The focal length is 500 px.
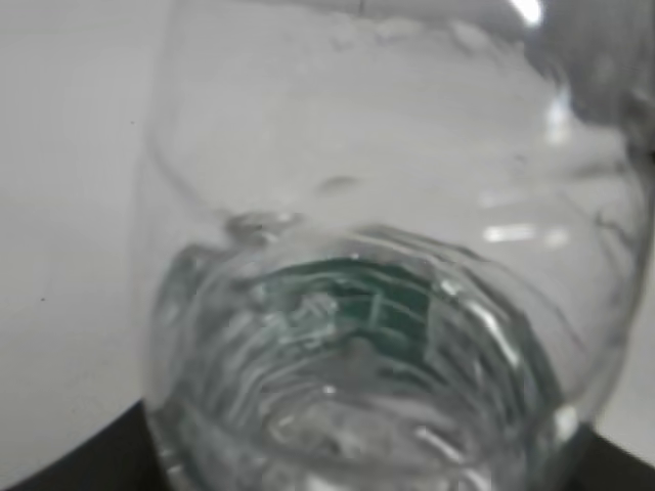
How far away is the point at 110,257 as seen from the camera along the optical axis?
20.8 cm

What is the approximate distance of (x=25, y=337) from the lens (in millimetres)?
170

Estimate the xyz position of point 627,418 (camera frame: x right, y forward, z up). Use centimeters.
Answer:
(11.1, 18.7, -7.0)

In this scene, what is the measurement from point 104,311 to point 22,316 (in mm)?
26

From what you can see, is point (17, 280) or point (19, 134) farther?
point (19, 134)

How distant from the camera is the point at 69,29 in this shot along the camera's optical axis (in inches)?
15.88

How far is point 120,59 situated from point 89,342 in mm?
266

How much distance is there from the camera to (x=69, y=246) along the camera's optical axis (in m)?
0.208

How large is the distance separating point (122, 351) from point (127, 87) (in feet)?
0.743

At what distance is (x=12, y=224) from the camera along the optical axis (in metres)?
0.211

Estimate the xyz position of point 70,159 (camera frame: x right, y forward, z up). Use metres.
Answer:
(-0.132, 0.261, 0.036)

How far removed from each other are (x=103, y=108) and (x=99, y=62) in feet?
0.240

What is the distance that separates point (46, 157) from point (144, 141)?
0.163 feet

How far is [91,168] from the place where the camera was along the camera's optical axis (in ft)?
0.847

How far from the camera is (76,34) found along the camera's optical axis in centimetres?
39.6

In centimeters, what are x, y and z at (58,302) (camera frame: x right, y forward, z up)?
(-9.7, 18.4, -2.7)

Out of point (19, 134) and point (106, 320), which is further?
point (19, 134)

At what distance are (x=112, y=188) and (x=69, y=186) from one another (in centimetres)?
1.9

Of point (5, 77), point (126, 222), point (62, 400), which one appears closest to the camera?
point (62, 400)

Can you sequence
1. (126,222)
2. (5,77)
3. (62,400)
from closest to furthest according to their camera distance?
1. (62,400)
2. (126,222)
3. (5,77)

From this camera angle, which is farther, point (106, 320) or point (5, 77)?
point (5, 77)

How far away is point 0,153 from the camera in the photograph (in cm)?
25.1

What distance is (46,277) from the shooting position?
0.192 meters
